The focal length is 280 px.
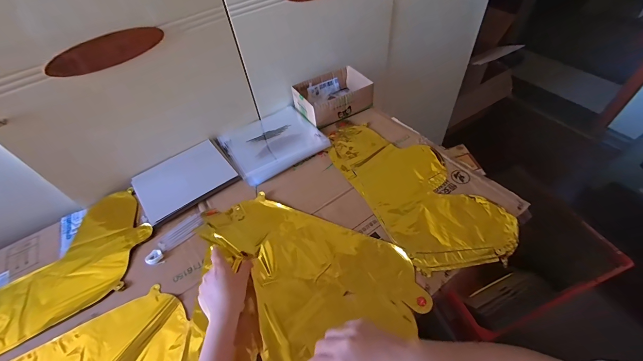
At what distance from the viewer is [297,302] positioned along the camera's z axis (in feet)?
1.522

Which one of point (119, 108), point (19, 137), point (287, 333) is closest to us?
point (287, 333)

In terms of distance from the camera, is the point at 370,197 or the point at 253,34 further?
the point at 253,34

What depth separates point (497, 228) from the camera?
533 millimetres

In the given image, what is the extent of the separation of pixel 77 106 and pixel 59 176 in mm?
149

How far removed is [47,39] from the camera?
49.7 centimetres

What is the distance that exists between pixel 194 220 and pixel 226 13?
1.426ft

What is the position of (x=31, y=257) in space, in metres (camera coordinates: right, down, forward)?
(-0.580, 0.155, 0.566)

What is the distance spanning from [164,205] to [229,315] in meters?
0.301

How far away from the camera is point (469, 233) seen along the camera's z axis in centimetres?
52.8

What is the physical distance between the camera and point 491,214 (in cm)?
54.7

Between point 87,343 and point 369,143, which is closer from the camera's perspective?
point 87,343

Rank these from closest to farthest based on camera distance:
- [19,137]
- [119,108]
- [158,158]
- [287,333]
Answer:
[287,333] → [19,137] → [119,108] → [158,158]

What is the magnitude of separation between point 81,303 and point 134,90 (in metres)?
0.421

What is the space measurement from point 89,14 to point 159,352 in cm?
60.7

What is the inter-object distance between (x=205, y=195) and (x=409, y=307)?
471 mm

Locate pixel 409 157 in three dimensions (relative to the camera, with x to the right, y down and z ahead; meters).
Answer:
(0.200, -0.053, 0.645)

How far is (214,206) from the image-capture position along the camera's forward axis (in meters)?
0.601

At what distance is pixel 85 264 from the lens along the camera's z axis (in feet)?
1.732

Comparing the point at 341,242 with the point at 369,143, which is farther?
the point at 369,143

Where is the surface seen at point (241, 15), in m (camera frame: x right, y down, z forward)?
(-0.172, -0.353, 0.606)

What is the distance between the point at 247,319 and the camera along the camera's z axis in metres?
0.452

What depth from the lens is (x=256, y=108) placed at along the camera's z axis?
0.768 m
